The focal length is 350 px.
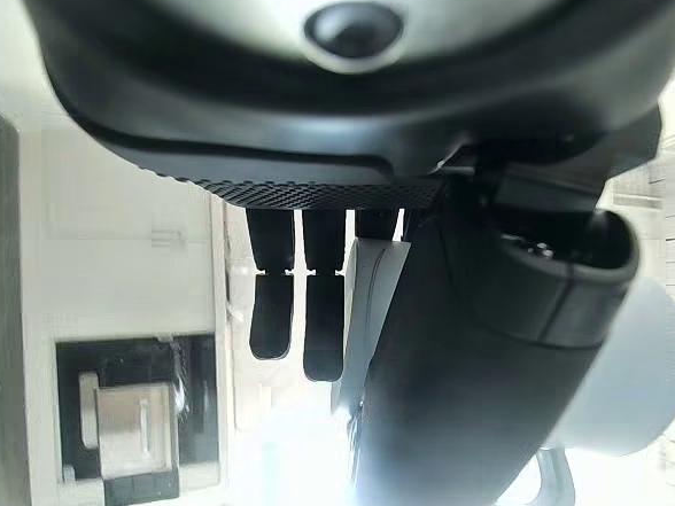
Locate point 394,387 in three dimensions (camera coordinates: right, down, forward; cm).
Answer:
(1.2, 2.9, 7.2)

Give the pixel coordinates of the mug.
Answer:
(628,367)

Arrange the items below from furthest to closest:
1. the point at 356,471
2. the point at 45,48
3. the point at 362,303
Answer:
the point at 362,303
the point at 356,471
the point at 45,48

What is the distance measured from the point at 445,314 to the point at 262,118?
0.147 ft

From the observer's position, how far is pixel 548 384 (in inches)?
2.34

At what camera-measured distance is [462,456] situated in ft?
0.23

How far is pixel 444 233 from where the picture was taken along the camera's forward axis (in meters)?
0.06

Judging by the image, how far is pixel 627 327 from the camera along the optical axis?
0.12 metres

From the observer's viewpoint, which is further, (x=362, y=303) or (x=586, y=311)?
(x=362, y=303)

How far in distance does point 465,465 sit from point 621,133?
6.8cm

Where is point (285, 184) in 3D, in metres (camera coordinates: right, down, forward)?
(-0.011, -0.014, 0.073)

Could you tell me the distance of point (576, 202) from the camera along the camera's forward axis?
0.06 m

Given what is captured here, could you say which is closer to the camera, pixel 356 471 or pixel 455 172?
pixel 455 172

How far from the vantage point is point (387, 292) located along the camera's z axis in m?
0.12

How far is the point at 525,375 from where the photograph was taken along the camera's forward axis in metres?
0.06

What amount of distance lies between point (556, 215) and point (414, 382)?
0.131ft

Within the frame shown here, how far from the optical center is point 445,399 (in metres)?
0.07
